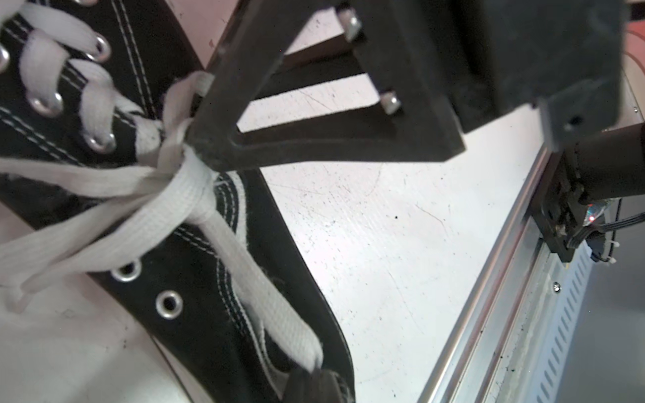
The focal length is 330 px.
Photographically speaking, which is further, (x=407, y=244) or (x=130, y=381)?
(x=407, y=244)

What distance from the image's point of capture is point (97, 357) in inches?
4.61

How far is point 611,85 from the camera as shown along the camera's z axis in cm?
6.5

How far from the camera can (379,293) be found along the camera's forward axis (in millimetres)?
196

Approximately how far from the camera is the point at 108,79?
3.98 inches

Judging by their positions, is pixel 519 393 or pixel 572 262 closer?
pixel 519 393

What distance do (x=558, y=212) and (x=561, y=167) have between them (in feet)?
0.151

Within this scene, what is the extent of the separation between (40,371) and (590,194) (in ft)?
1.409

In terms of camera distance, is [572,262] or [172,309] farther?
[572,262]

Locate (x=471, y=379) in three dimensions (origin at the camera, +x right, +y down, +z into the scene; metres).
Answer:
(0.101, 0.114, 0.232)

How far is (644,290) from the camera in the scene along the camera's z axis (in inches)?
17.20

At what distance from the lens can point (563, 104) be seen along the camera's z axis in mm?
68

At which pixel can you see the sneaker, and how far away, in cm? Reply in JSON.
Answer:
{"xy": [193, 271], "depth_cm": 11.2}

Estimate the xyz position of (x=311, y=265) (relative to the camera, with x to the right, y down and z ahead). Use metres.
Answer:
(-0.006, 0.031, 0.172)

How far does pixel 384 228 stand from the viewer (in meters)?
0.205

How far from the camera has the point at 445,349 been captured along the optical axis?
0.222 meters

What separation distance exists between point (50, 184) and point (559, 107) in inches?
5.06

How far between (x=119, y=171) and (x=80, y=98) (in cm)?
2.4
